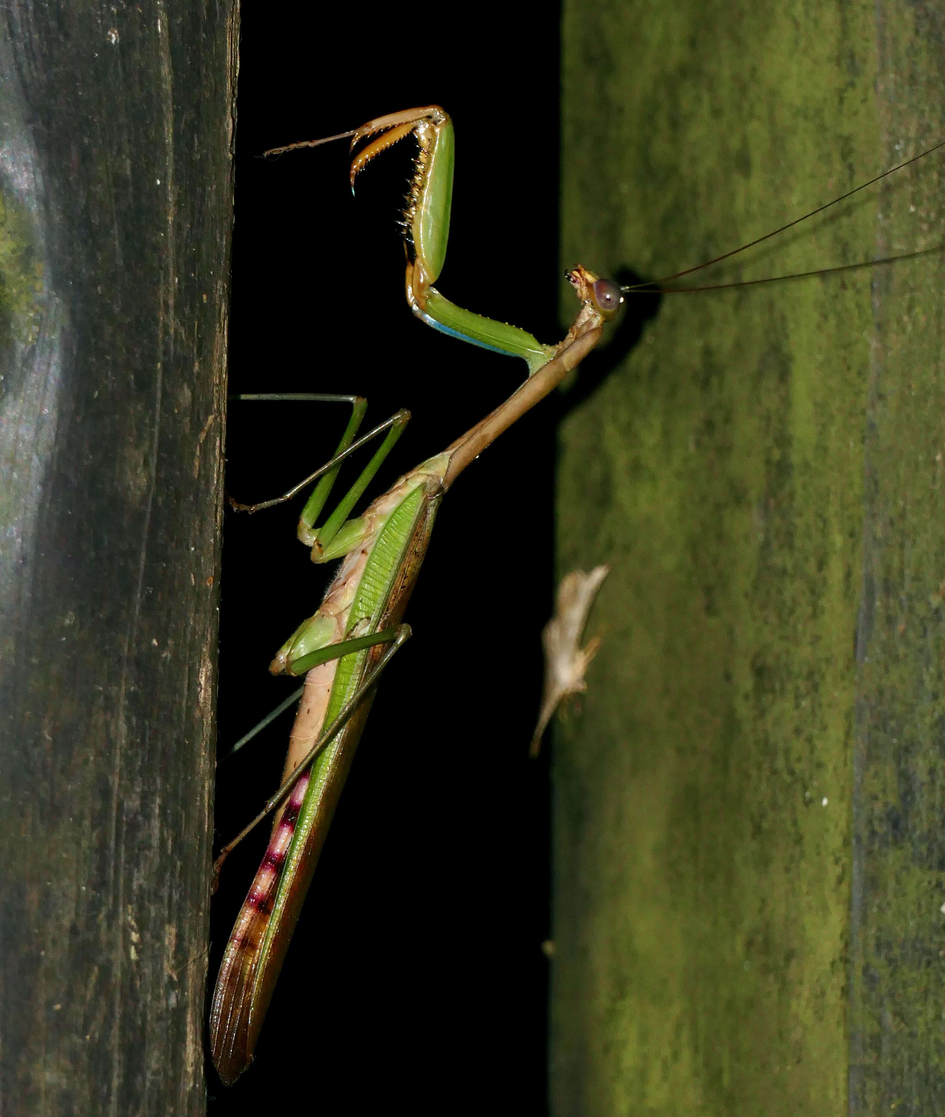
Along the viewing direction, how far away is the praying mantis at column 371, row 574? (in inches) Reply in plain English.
The praying mantis at column 371, row 574 sits 5 inches from the camera.
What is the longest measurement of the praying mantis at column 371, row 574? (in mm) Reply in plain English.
The maximum extent of the praying mantis at column 371, row 574 is roughly 82 millimeters.
